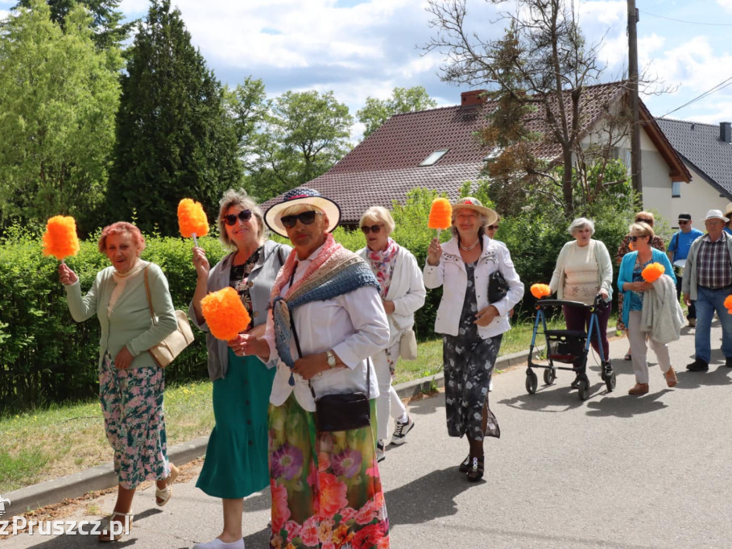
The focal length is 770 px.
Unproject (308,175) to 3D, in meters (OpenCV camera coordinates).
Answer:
(-4.69, -8.09, 63.41)

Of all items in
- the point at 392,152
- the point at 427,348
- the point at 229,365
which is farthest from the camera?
the point at 392,152

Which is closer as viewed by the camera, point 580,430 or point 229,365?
point 229,365

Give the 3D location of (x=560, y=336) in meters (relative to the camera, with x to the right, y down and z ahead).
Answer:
(2.29, 0.72, 9.11)

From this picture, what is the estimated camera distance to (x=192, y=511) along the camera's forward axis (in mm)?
5329

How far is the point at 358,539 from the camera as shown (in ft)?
11.5

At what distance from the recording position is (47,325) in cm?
832

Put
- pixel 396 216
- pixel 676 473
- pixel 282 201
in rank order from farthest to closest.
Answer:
pixel 396 216 → pixel 676 473 → pixel 282 201

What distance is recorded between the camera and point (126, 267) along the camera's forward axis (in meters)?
5.01

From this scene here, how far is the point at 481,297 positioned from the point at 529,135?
1358 centimetres

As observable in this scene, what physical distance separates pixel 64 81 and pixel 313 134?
28.0 meters

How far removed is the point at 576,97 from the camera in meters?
18.5

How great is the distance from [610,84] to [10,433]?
56.3ft

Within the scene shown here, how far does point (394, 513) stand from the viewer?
17.3 ft

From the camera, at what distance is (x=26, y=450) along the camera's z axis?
614 cm

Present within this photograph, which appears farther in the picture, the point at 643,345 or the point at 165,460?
the point at 643,345

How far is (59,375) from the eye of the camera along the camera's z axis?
853cm

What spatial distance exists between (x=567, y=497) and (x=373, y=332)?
2.72 metres

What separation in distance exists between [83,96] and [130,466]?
123 ft

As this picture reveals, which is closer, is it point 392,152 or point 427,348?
point 427,348

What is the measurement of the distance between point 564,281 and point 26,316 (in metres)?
6.23

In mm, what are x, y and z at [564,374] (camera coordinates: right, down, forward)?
(2729, 1376, 10633)

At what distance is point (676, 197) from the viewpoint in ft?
131
